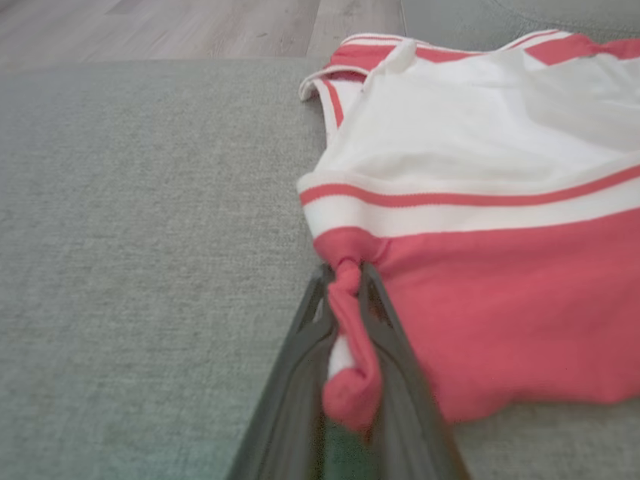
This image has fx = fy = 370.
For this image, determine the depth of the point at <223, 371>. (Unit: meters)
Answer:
Depth: 0.093 meters.
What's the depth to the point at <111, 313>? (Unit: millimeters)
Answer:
Close to 107 millimeters.
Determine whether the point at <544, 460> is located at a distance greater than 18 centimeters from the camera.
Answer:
No.
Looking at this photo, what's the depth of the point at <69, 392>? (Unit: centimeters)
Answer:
9.3 centimeters.
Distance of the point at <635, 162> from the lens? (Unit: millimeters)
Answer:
Somewhere near 114 millimeters.
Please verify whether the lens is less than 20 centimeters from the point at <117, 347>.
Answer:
Yes.
